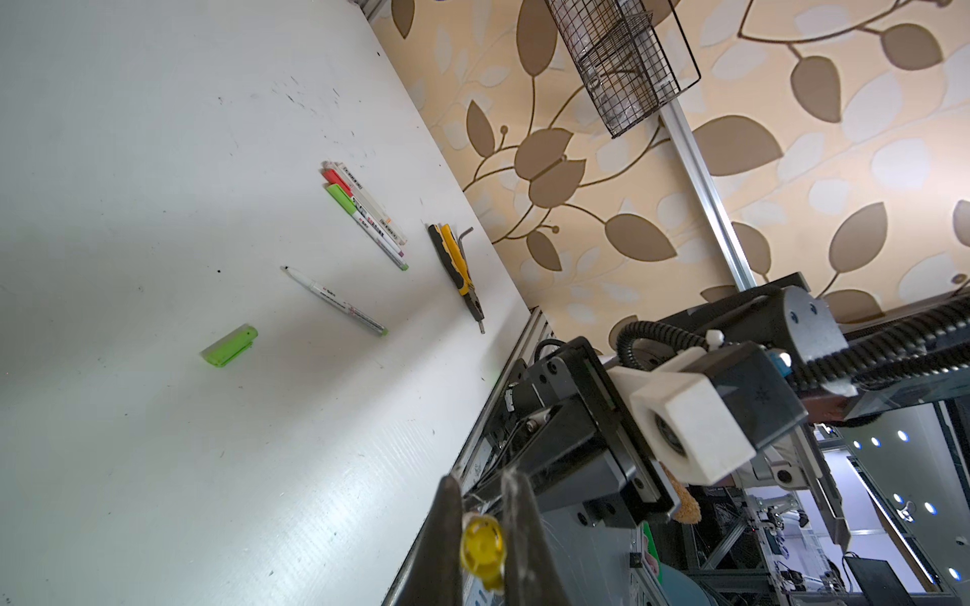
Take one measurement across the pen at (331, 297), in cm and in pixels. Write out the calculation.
Real size ~ 13.3 cm
Opposite edges: (282, 267), (387, 333)
Apparent size = sqrt((387 - 282)**2 + (333 - 267)**2) = 124 px
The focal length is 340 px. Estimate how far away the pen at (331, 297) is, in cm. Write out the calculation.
Distance = focal length * real size / apparent size = 340 * 13.3 / 124 = 36.5 cm
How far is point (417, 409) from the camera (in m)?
0.42
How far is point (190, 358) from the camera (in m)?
0.26
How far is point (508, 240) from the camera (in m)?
0.82
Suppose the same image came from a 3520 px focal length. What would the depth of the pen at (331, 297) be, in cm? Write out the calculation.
Distance = focal length * real size / apparent size = 3520 * 13.3 / 124 = 377.5 cm
